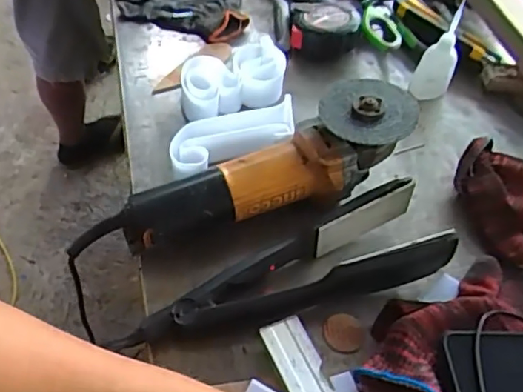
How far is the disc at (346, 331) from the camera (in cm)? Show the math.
Endpoints: (322, 333), (364, 333)
Physical size: about 3.6 cm
Apparent size = 364 - 322 = 42 px
Focal length: about 580 px
Distance = focal length * physical size / apparent size = 580 * 3.6 / 42 = 49.7 cm
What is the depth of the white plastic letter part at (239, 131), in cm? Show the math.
Endpoints: (169, 156), (293, 110)
Physical size: about 13.9 cm
Apparent size = sqrt((293 - 169)^2 + (156 - 110)^2) = 132 px
Distance = focal length * physical size / apparent size = 580 * 13.9 / 132 = 61.1 cm
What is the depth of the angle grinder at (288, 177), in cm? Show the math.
Endpoints: (133, 254), (415, 99)
Physical size: about 30.4 cm
Apparent size = sqrt((415 - 133)^2 + (254 - 99)^2) = 322 px
Distance = focal length * physical size / apparent size = 580 * 30.4 / 322 = 54.8 cm
